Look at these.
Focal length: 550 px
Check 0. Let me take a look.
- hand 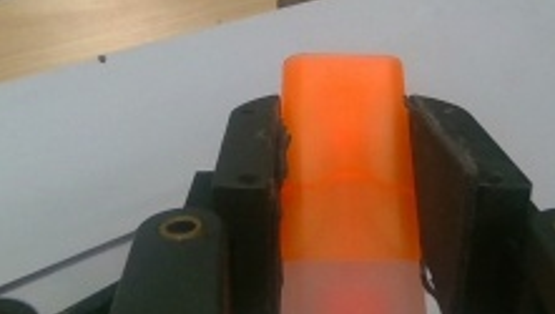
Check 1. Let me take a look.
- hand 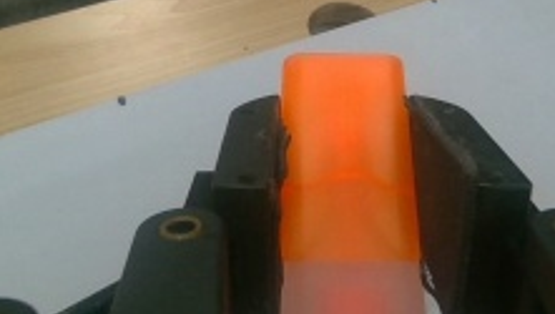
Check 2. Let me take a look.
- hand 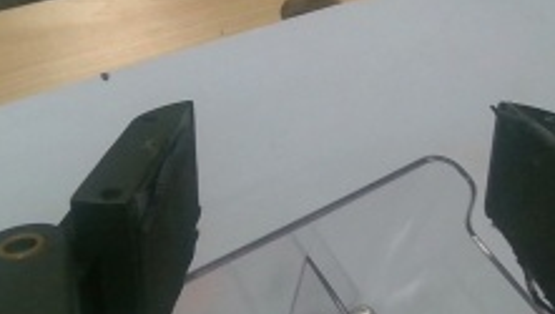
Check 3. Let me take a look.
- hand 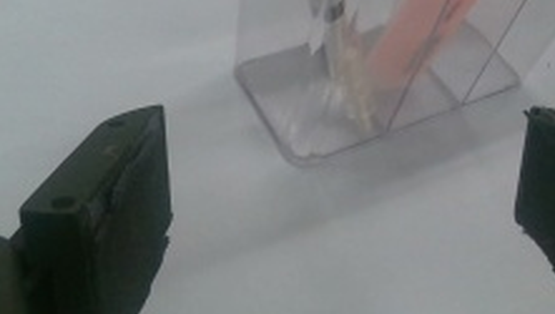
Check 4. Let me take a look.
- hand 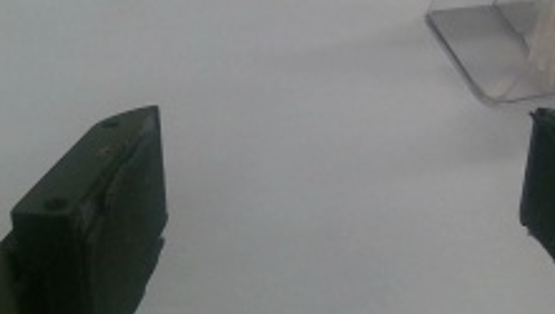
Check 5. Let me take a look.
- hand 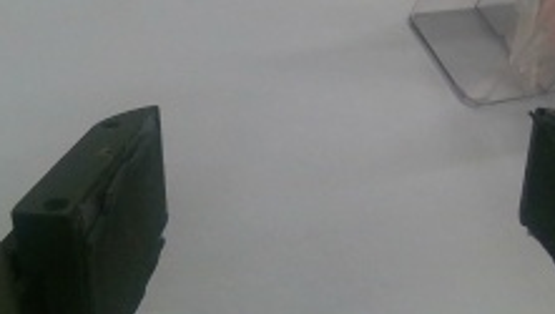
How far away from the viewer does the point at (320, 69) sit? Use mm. 225 millimeters
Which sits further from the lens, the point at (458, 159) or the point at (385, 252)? the point at (458, 159)
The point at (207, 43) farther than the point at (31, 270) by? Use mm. 152 millimeters
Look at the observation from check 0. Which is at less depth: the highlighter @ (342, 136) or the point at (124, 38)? the highlighter @ (342, 136)
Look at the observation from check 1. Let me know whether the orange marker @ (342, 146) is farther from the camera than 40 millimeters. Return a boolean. true
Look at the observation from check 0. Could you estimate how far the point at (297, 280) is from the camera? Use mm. 77 millimeters
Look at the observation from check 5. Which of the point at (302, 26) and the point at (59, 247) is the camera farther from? the point at (302, 26)
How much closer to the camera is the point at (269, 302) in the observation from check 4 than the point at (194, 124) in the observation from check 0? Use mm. 117 millimeters
